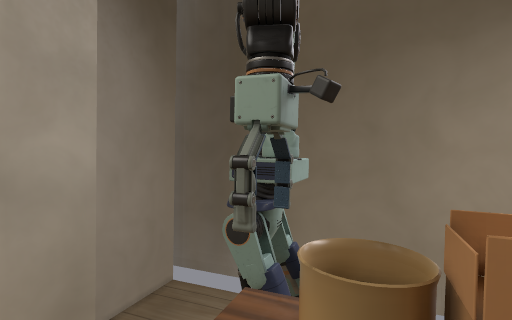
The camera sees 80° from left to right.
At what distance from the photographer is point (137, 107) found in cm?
203.8

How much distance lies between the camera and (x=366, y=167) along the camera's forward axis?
2.15 m

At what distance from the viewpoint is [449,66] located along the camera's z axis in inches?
77.00

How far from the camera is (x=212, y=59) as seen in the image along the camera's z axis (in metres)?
2.58

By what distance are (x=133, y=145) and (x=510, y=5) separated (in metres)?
2.50

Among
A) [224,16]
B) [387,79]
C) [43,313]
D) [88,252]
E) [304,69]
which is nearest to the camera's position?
[43,313]

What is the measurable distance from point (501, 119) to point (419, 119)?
1.468 feet

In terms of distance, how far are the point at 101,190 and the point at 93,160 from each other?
47.5cm

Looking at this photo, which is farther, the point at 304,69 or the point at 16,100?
the point at 304,69

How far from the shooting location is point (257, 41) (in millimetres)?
376

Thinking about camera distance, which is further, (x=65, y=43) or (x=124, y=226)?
(x=124, y=226)

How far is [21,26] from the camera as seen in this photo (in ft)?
3.56

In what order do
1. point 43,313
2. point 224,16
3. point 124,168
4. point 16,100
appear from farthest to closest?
point 224,16, point 124,168, point 43,313, point 16,100

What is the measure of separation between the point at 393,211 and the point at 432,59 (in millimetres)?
1041

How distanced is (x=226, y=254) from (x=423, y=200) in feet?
5.13

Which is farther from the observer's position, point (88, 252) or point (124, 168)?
point (124, 168)

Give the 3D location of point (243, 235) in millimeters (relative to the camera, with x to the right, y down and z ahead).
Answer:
(-39, 235, 945)

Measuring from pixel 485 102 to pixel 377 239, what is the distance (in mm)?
1110

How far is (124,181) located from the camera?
1.95 meters

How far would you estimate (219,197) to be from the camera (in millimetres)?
2580

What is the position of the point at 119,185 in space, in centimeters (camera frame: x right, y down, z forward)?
(-86.1, 16.1, 191.3)

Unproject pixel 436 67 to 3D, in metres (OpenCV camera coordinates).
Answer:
(1.180, -0.605, 1.982)

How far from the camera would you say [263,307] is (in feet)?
1.78
